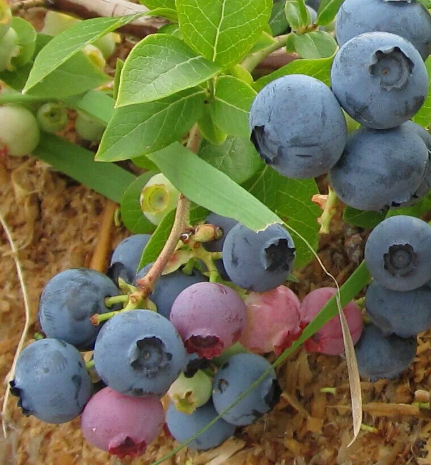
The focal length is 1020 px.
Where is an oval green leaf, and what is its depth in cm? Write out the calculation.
Location: (161, 70)
Endpoints: (120, 83), (210, 61)
Span in pixels = √((210 - 120)² + (83 - 61)²) = 93 px
True span ≈ 1.4 cm
Depth = focal length × true span / span in pixels = 1020 × 1.4 / 93 = 15.4 cm
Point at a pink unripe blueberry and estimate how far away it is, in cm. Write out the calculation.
Location: (121, 422)
Endpoints: (81, 421), (163, 423)
Span in pixels = √((163 - 81)² + (423 - 421)²) = 82 px
True span ≈ 1.3 cm
Depth = focal length × true span / span in pixels = 1020 × 1.3 / 82 = 16.2 cm
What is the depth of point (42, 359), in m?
0.167
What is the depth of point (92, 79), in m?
0.209
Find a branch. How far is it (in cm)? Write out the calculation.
Location: (173, 235)
Endpoints: (146, 296), (198, 130)
Span in pixels = √((198 - 146)² + (296 - 130)²) = 174 px
True span ≈ 2.9 cm
Depth = focal length × true span / span in pixels = 1020 × 2.9 / 174 = 17.0 cm
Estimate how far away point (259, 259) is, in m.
0.167
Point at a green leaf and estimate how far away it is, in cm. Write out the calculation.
Location: (211, 187)
Endpoints: (155, 152), (269, 224)
Span in pixels = √((269 - 155)² + (224 - 152)²) = 135 px
True span ≈ 2.2 cm
Depth = focal length × true span / span in pixels = 1020 × 2.2 / 135 = 16.6 cm
